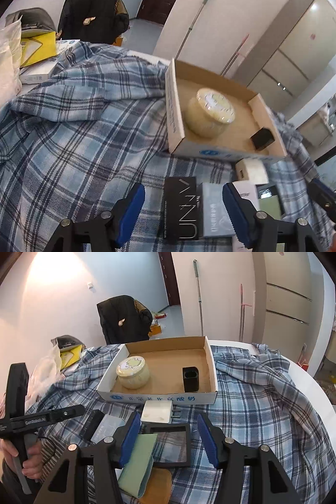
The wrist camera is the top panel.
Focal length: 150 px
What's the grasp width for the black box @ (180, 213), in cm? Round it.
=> around 3 cm
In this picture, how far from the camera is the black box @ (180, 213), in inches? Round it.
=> around 5 in
